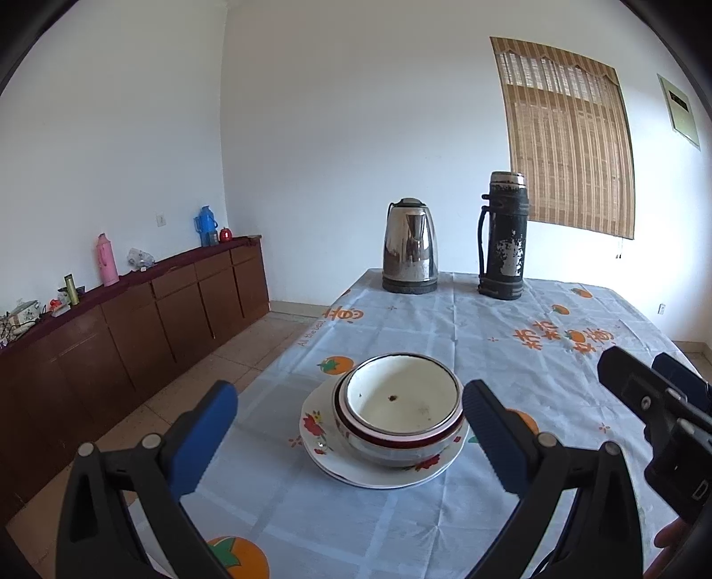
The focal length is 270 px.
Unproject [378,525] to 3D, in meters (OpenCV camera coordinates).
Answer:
(0.027, 0.198, 0.184)

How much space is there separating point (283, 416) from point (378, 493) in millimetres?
161

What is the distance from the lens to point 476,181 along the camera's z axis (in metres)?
1.608

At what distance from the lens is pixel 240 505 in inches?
7.85

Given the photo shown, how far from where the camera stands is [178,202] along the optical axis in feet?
6.396

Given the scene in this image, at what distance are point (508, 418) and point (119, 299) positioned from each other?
184.5 cm

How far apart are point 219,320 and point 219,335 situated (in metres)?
0.133

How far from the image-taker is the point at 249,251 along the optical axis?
232.7cm

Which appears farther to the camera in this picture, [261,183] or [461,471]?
[261,183]

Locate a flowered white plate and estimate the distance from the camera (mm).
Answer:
(317, 434), 253 mm

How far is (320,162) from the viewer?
197.8cm

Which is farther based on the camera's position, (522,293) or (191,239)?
(191,239)

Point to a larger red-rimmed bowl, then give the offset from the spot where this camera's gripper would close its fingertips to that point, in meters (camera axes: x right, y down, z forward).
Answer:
(392, 439), offset (0.035, 0.070, 0.062)

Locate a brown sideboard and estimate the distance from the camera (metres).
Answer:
[133, 321], 1.331 metres

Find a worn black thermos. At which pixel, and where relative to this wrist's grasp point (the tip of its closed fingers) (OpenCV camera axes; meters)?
(505, 236), offset (0.392, -0.204, 0.449)

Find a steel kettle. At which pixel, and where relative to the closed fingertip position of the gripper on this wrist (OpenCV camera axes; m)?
[410, 247], offset (0.161, -0.183, 0.554)

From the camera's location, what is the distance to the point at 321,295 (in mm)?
2452

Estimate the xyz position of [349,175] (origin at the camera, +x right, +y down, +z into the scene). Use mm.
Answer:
(8, -1002, 1940)

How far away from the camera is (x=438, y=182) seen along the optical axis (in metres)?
1.720

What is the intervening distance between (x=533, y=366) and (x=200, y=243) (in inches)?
104.24

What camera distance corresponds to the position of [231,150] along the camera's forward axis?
87.12 inches

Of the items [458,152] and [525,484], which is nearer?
[525,484]

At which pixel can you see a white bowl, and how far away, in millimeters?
(403, 401), 282 millimeters
